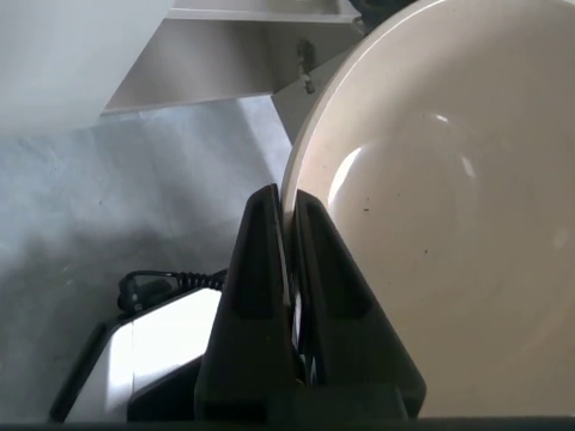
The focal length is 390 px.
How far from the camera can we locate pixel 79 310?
24.87 inches

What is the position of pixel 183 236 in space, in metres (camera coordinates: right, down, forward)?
(-0.206, 0.041, 0.757)

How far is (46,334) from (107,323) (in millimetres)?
204

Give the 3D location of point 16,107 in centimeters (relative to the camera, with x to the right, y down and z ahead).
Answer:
(-29.8, -11.9, 40.2)

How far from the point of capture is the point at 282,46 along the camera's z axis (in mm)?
735

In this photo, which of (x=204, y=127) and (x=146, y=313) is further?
(x=204, y=127)

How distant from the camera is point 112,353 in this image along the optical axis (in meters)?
0.458

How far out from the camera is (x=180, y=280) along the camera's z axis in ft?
1.743

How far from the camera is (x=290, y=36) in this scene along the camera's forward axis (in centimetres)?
71.3

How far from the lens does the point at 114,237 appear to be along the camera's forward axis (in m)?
0.674

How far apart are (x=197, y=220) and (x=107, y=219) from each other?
176mm

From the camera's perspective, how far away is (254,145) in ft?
2.878

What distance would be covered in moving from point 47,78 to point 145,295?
28.8 cm

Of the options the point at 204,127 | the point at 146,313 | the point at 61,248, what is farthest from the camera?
the point at 204,127

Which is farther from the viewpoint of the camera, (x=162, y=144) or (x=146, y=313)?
(x=162, y=144)

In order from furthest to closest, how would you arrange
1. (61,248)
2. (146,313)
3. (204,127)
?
(204,127)
(61,248)
(146,313)

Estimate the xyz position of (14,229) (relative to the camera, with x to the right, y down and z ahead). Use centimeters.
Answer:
(-43.2, 2.2, 57.8)

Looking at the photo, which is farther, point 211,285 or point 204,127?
point 204,127

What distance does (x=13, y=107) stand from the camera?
1.311 feet

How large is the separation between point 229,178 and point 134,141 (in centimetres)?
21.0

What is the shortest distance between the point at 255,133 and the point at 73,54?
552 millimetres

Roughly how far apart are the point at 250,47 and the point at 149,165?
29.8cm

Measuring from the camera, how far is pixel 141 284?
1.692 feet
